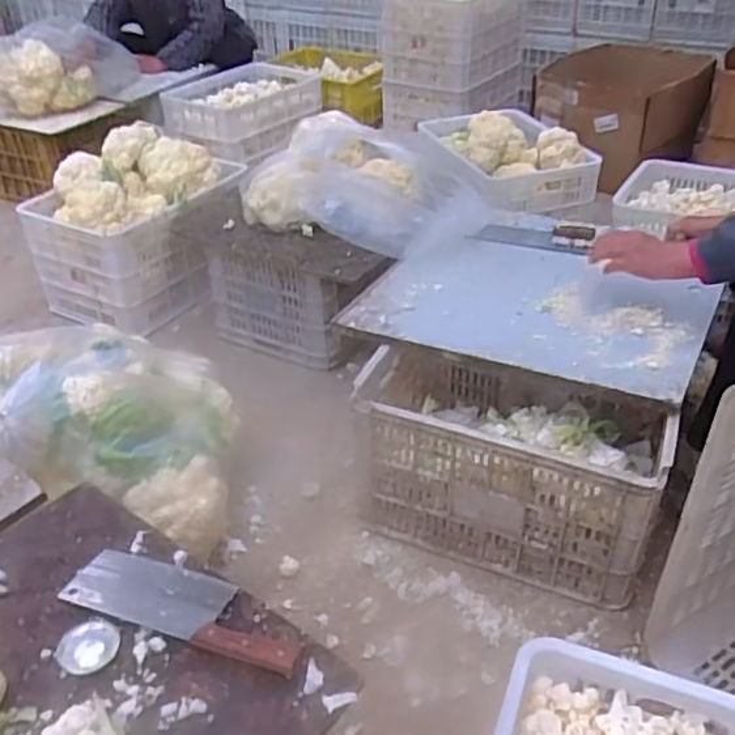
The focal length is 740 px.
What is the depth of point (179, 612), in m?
0.833
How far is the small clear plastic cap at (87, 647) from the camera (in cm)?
81.5
